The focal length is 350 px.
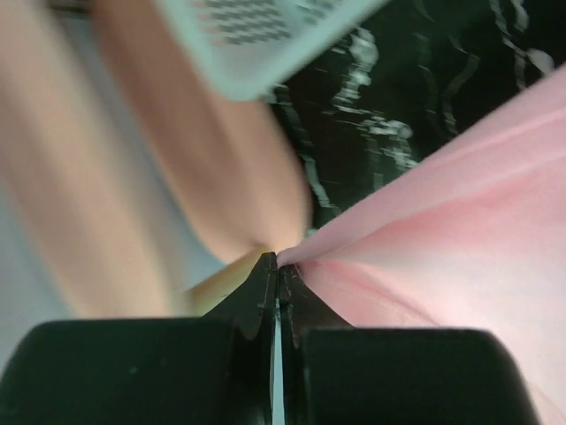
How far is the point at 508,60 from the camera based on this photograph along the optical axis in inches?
9.13

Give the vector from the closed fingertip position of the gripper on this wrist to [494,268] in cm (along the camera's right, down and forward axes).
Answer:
(11.7, 1.0, 3.7)

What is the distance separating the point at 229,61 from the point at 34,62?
0.390ft

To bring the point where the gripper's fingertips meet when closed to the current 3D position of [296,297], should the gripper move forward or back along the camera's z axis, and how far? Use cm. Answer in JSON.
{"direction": "back", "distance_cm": 5.7}

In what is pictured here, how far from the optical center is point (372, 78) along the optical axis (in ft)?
0.933

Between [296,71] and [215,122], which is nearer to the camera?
[296,71]

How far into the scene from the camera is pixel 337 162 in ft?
1.079

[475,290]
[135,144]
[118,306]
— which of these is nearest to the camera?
[475,290]

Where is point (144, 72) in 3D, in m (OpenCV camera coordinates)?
(-0.160, -0.164, 0.391)

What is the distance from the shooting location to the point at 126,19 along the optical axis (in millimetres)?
377

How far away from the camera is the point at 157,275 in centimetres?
20.4

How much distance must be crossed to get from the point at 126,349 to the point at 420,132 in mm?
288

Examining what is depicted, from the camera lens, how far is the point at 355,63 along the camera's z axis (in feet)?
0.943

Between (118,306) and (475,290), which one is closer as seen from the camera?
(475,290)

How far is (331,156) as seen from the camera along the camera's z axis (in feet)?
1.084

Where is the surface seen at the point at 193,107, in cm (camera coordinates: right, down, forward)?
(-9.8, -11.6, 36.8)

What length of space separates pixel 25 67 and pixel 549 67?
0.331m

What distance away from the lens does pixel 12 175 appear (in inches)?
10.80

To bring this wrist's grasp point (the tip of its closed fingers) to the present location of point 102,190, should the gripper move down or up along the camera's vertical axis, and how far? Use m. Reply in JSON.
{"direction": "up", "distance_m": 0.034}

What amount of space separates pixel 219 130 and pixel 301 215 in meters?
0.123

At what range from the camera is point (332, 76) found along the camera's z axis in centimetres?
30.2

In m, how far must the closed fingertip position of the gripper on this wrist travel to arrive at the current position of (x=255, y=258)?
0.210

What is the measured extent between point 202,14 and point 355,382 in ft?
0.920

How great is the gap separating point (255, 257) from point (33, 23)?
0.250 metres

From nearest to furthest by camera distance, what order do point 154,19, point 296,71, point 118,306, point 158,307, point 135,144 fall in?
point 158,307, point 118,306, point 296,71, point 154,19, point 135,144

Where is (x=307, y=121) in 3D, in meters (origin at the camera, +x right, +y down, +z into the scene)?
(0.022, -0.090, 0.331)

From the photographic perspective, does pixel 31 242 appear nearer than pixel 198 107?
Yes
